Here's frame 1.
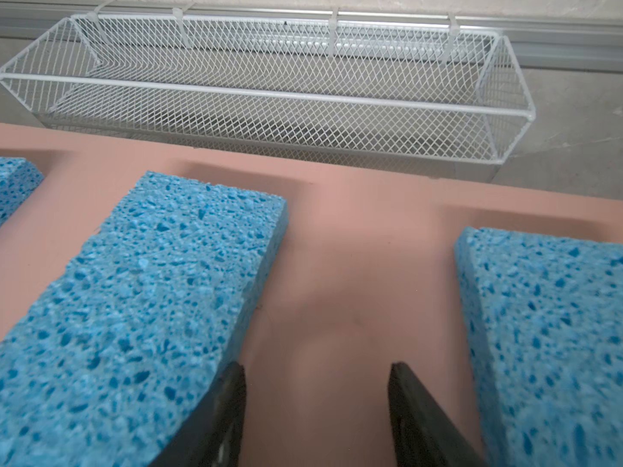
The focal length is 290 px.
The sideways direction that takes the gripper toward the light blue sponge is right.
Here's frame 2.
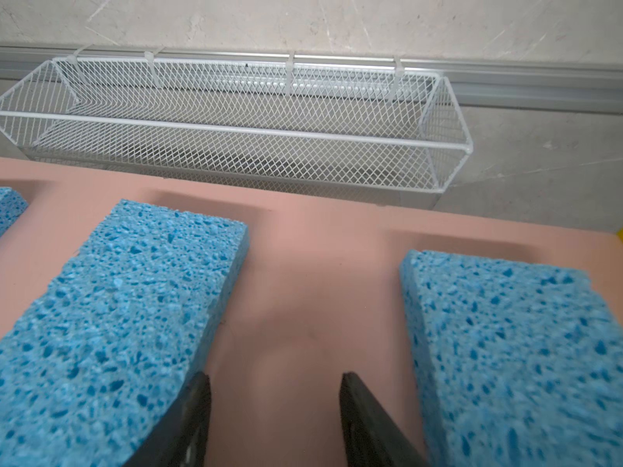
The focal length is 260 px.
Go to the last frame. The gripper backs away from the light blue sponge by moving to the left.
